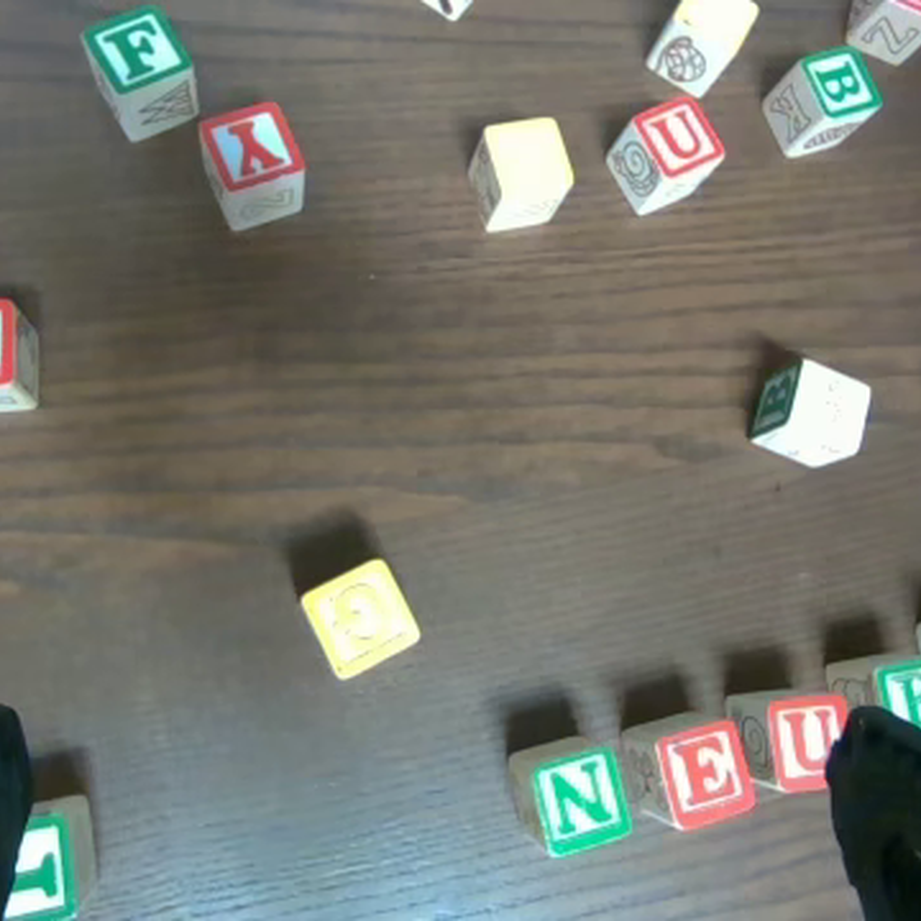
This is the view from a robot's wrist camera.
Prompt: Suppose the camera were aimed squarely at the yellow cube at (523,175). Which way, left or right, should it pan to center the yellow-faced cube at (362,622)?
A) left
B) right
Response: A)

Prompt: To set a block down between the yellow cube at (523,175) and the yellow-faced cube at (362,622) in the image, which side of the yellow-faced cube at (362,622) should it go on, right or left?
A) right
B) left
Response: A)

